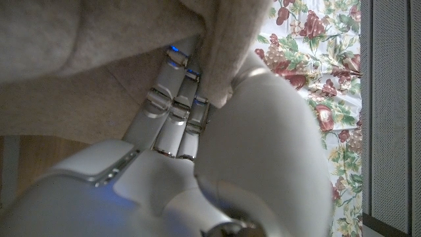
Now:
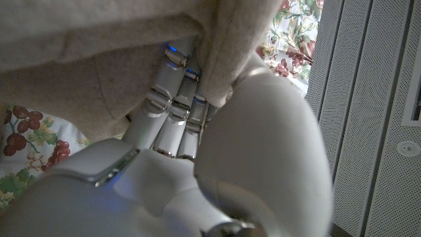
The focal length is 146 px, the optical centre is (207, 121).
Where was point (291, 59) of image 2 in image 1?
[337, 77]
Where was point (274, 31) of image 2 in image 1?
[314, 57]
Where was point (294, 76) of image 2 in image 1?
[343, 92]
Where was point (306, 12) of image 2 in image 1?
[344, 29]
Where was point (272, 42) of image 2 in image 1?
[315, 68]
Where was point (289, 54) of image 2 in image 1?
[334, 74]
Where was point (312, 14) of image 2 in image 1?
[350, 29]
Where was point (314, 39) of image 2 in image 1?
[358, 53]
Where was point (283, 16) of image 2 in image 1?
[320, 40]
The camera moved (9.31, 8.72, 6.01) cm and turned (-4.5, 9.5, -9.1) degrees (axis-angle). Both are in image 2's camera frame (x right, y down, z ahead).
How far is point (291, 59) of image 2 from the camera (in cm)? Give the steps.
Match in image 1: (337, 77)
Lens distortion: small, but non-square pixels can throw off triangulation
Estimated depth ≈ 52.9 cm
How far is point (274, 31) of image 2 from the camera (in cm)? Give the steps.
Match in image 1: (314, 57)
Lens distortion: small, but non-square pixels can throw off triangulation
Estimated depth ≈ 50.2 cm
